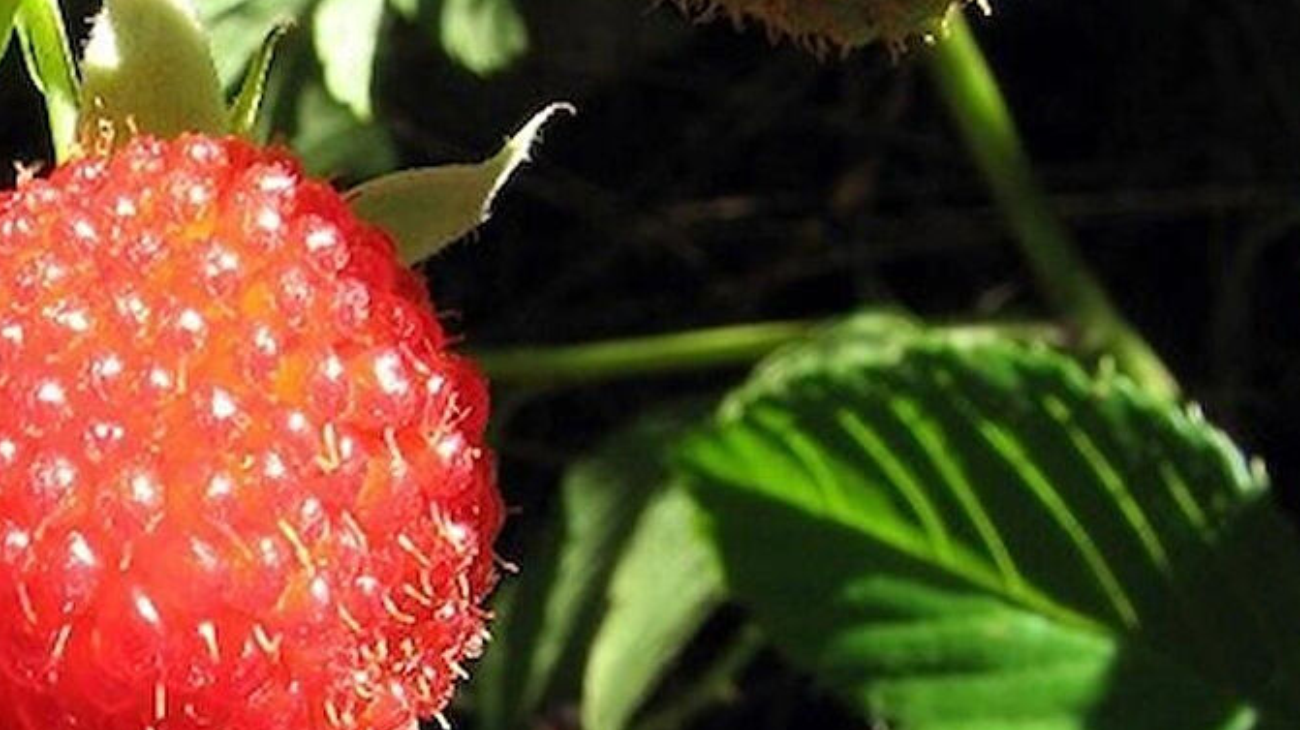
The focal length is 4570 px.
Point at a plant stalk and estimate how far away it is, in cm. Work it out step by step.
Position in the image: (1033, 206)
Edges: (932, 35), (1167, 397)
Span in pixels = √((1167 - 932)² + (397 - 35)²) = 432 px
True span ≈ 1.7 cm
Depth = focal length × true span / span in pixels = 4570 × 1.7 / 432 = 18.0 cm
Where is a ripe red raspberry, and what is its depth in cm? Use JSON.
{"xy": [109, 514], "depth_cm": 11.5}
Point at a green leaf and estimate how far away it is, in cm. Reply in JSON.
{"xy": [1008, 552], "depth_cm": 16.1}
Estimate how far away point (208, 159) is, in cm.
11.9
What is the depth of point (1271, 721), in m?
0.157
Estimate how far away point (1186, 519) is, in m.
0.159
